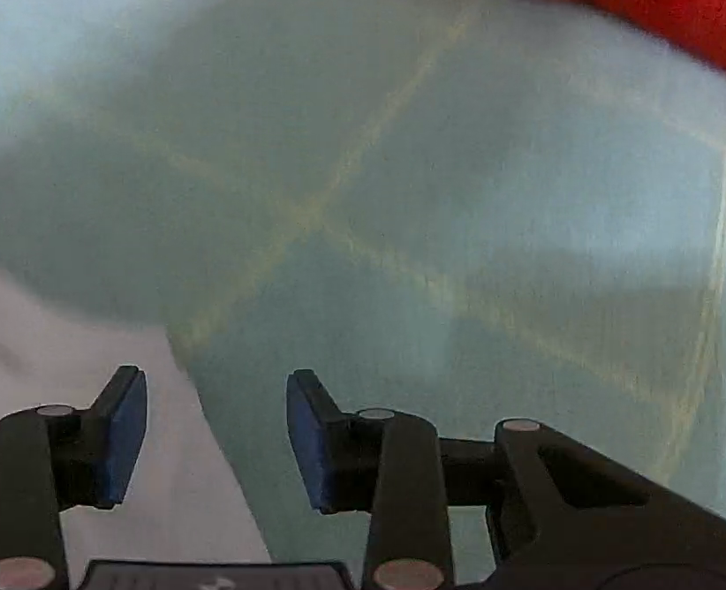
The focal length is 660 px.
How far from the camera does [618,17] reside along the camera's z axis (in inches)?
11.97

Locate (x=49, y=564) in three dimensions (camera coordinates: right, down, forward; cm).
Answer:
(-3.0, 2.8, 5.6)

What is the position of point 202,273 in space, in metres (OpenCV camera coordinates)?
(-0.053, -0.007, 0.211)

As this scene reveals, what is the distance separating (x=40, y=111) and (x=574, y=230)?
23.0 centimetres

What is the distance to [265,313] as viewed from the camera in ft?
0.667

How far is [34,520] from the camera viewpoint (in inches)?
2.47

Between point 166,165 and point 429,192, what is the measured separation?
0.100 m

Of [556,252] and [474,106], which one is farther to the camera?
[474,106]

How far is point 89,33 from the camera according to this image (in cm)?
29.6

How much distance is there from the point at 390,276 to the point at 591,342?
0.227 ft

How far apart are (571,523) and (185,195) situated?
0.194 metres

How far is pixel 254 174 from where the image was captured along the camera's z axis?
0.779ft

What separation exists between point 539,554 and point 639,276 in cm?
17.2

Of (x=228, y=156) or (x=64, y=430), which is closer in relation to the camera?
(x=64, y=430)

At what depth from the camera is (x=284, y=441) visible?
180mm

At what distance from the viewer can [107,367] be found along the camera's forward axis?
0.188 metres

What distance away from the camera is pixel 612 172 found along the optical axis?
9.54 inches

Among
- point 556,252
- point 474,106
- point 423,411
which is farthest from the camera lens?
point 474,106

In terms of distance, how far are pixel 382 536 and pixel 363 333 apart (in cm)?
13.3

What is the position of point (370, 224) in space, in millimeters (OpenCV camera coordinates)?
(3, -24, 225)

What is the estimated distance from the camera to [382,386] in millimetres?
192

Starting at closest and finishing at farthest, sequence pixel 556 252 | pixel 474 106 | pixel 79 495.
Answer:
pixel 79 495, pixel 556 252, pixel 474 106

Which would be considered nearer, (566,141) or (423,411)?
(423,411)
